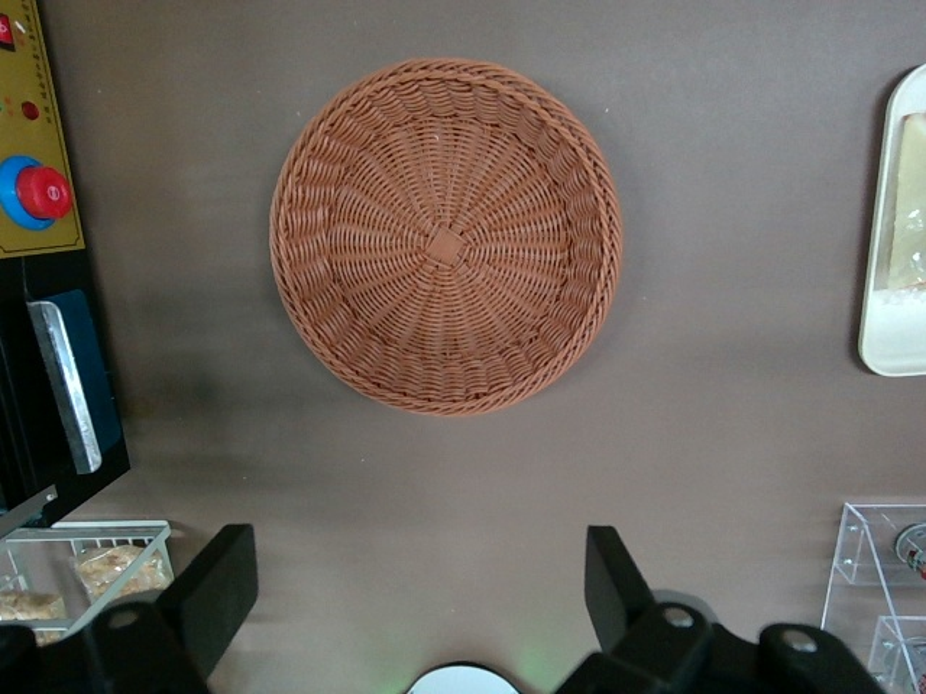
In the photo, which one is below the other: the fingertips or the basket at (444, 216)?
the fingertips
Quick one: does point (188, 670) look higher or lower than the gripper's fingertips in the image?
lower
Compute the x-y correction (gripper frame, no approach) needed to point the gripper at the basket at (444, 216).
left 0.5cm, up 11.7cm
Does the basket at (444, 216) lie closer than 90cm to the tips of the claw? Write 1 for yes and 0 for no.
1
